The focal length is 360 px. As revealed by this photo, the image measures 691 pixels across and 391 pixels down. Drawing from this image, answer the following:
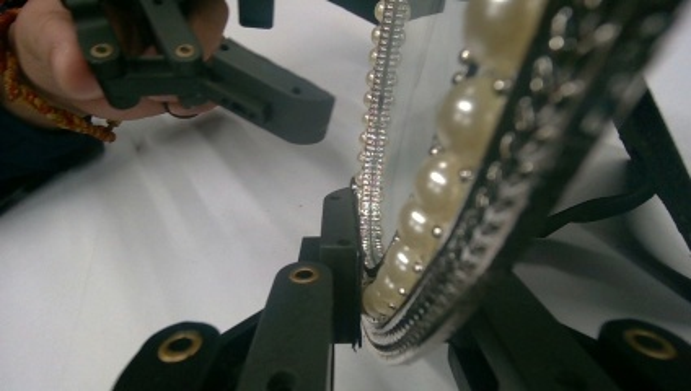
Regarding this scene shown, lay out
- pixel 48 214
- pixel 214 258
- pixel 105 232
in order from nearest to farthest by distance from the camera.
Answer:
pixel 214 258 → pixel 105 232 → pixel 48 214

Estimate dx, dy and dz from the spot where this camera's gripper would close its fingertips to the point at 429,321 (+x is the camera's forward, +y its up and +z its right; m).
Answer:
(-0.047, -0.017, 0.007)

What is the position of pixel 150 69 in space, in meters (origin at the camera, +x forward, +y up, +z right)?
(0.125, 0.045, -0.069)

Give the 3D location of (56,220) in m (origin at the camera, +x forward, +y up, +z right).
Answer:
(0.218, -0.016, -0.179)

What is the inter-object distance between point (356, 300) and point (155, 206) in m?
0.169

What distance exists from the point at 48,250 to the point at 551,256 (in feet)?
0.847

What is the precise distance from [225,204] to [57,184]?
0.145m

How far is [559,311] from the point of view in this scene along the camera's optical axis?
0.116 m

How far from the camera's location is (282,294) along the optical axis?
64mm

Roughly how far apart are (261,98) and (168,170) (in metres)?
0.126

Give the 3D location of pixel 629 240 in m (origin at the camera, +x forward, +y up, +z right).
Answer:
(0.124, -0.016, 0.101)

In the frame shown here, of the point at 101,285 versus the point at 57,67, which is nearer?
the point at 57,67

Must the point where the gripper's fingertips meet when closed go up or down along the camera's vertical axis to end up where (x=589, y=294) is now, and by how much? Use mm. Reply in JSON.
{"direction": "down", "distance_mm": 26}

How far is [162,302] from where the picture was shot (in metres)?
0.161

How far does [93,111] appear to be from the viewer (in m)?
0.199

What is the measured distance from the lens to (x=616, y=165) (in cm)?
14.2

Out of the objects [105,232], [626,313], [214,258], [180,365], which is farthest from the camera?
[105,232]

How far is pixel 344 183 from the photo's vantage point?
0.176m

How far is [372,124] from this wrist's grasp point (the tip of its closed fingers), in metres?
0.031

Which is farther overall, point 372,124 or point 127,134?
point 127,134

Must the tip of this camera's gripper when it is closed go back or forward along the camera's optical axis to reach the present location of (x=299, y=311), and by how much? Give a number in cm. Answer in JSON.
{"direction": "back", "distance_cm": 5.3}

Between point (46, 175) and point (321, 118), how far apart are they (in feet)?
0.790

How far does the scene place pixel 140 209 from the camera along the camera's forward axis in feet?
0.672

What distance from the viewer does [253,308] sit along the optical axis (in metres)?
0.145

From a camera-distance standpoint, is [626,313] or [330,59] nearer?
[626,313]

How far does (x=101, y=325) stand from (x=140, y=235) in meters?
0.048

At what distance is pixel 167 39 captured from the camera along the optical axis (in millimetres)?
121
